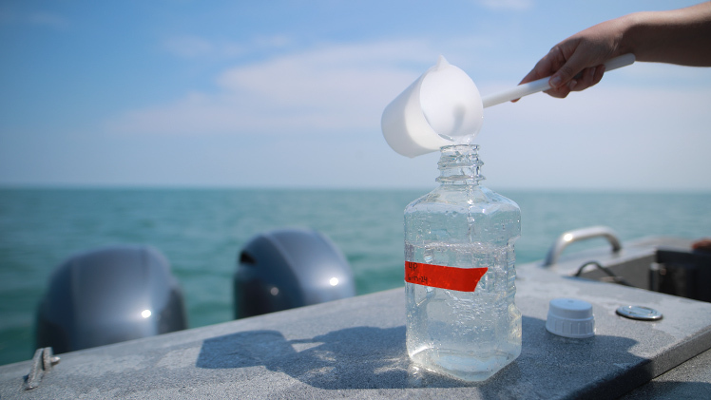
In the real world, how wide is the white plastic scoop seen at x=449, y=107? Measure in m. 0.080
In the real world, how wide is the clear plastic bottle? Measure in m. 0.093
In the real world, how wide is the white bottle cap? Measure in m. 0.045
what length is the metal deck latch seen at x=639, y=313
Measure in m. 0.047
